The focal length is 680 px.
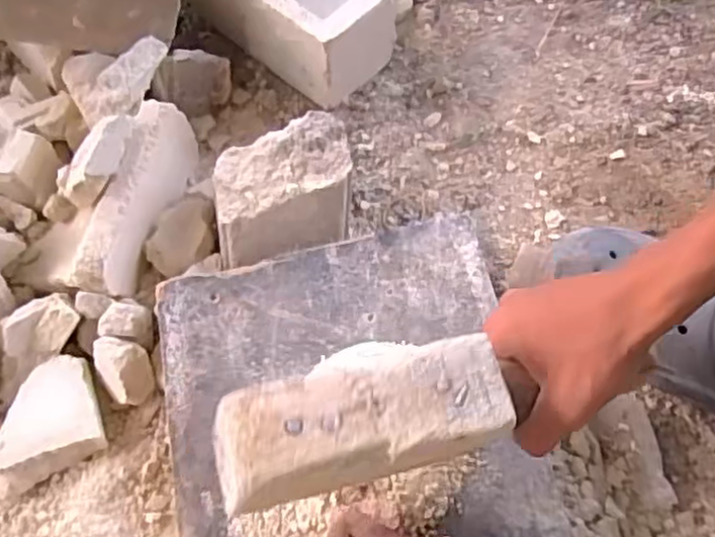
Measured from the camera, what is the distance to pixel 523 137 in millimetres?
648

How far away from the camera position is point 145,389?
0.52 m

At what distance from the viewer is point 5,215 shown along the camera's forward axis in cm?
59.2

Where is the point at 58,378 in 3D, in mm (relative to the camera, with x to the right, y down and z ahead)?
(-213, 77, 506)

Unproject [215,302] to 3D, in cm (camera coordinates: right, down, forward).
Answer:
(-10.3, 2.4, 50.8)

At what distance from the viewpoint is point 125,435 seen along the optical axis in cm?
51.2

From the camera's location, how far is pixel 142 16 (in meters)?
0.59

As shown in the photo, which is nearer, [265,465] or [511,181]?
[265,465]

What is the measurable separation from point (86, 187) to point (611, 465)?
0.45m

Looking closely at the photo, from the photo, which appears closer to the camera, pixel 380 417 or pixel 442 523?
pixel 380 417

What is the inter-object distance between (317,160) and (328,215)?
0.151ft

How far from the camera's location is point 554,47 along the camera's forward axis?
0.69m

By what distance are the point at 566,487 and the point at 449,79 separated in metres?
0.40

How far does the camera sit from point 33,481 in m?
0.49

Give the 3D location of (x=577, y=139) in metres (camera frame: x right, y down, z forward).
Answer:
(0.216, -0.127, 0.641)

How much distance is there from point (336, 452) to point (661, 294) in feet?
0.61

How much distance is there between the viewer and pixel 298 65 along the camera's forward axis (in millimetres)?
642

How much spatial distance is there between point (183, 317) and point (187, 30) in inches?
14.82

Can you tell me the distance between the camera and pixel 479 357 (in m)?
0.34

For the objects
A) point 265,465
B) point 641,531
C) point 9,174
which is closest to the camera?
point 265,465

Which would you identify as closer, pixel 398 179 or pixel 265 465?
pixel 265 465

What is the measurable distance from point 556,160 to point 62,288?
17.61 inches

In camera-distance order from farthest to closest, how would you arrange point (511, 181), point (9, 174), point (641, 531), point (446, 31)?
1. point (446, 31)
2. point (511, 181)
3. point (9, 174)
4. point (641, 531)
